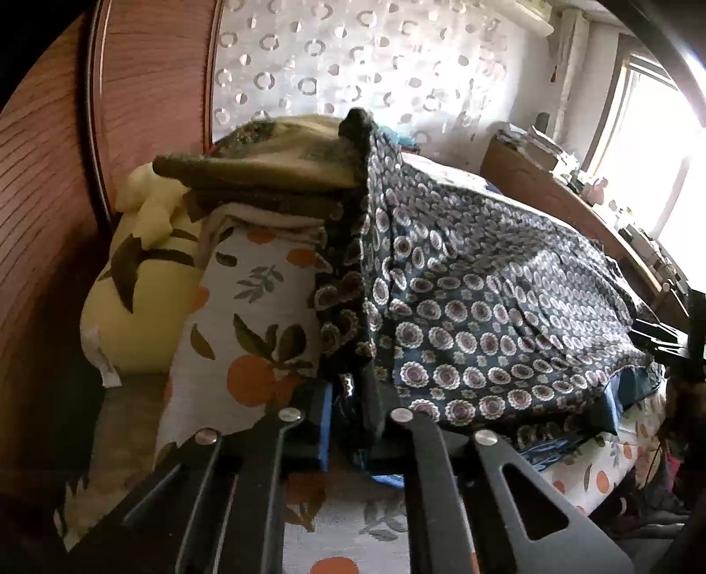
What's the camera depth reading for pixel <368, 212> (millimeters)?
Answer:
157 mm
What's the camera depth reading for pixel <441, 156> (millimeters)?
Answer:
1871 mm
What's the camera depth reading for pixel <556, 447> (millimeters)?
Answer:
98 mm
